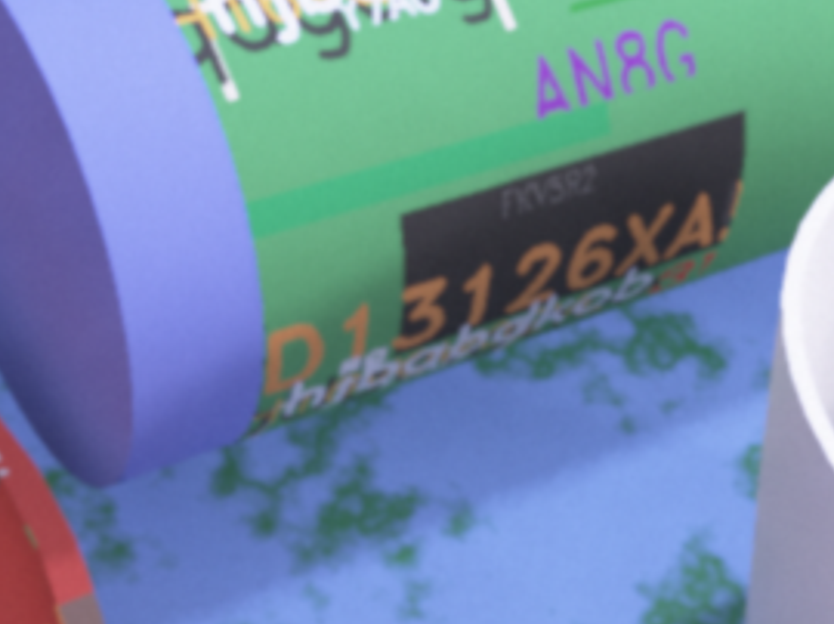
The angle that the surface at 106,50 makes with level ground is 18°.
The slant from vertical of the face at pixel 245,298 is 20°.
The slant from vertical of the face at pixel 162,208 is 41°.
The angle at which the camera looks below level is 44°.
